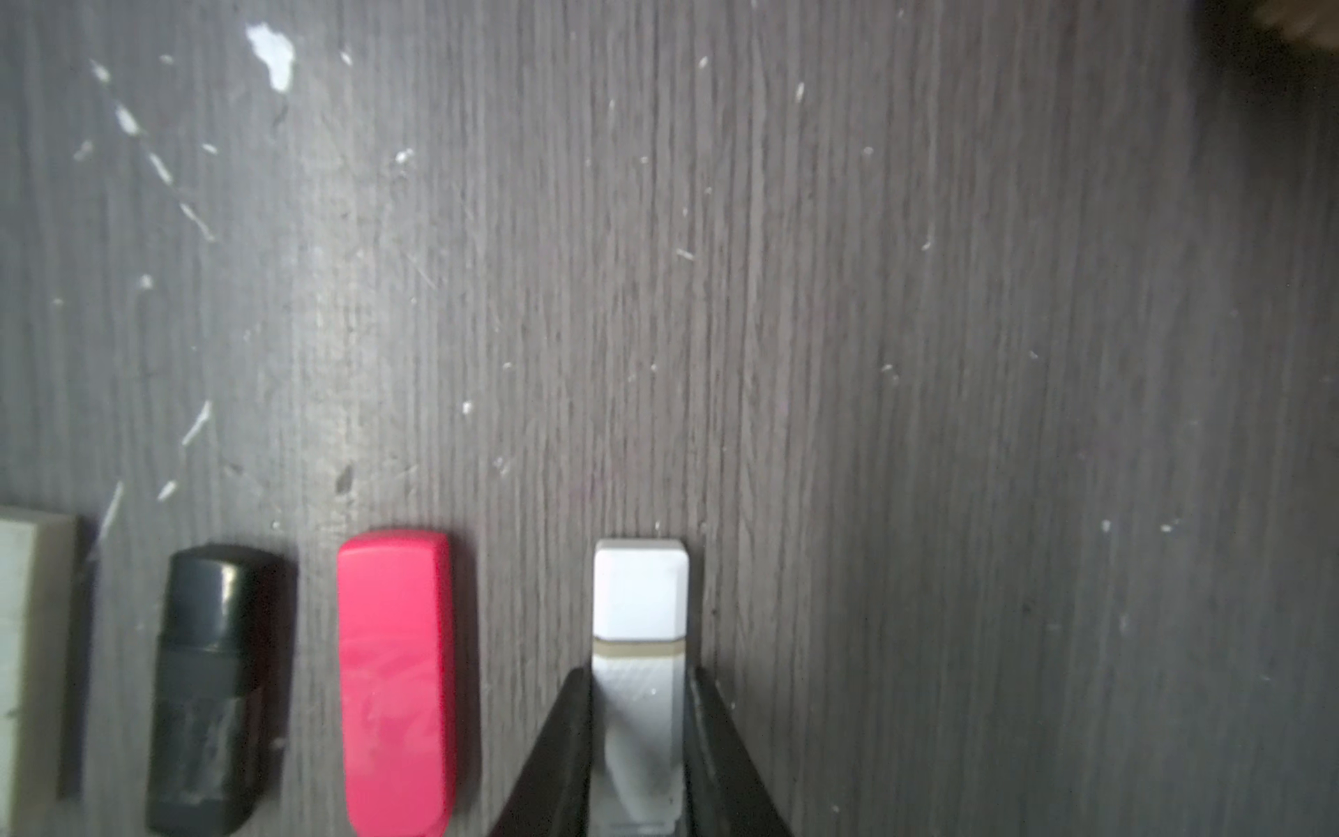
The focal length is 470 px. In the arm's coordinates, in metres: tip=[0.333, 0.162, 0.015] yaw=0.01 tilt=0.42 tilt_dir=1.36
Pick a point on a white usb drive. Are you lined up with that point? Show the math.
White usb drive: pixel (637, 615)
Going straight down, the gripper lands at: (648, 689)
Gap right in the image ≈ -0.004 m
Gap up in the image ≈ 0.018 m
Image right, in the arm's axes = (cos(yaw), sin(yaw)) = (cos(0.01), sin(0.01)) = (1.000, 0.010)
Image up, in the arm's axes = (-sin(yaw), cos(yaw)) = (-0.010, 1.000)
Move = gap right * image right + gap up * image up = -0.004 * (1.000, 0.010) + 0.018 * (-0.010, 1.000) = (-0.004, 0.018) m
Goal = tip + move = (0.333, 0.162) + (-0.004, 0.018) = (0.329, 0.180) m
Distance to move = sqrt((-0.004)^2 + 0.018^2) = 0.018 m
Lined up (within 0.02 m)? 0.018 < 0.02, so yes
